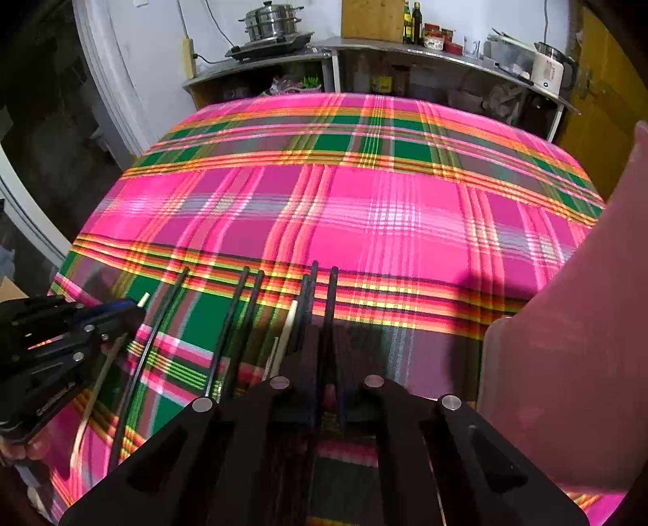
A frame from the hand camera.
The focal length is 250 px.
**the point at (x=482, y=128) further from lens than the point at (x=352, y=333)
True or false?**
True.

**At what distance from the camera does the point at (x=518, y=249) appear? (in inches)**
Around 5.8 inches.

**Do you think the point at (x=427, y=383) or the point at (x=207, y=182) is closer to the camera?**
The point at (x=427, y=383).

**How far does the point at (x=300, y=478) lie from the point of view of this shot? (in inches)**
Around 3.5 inches.

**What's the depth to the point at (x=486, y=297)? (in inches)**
Around 5.2 inches.

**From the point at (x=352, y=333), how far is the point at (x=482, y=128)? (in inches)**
Around 13.9 inches.

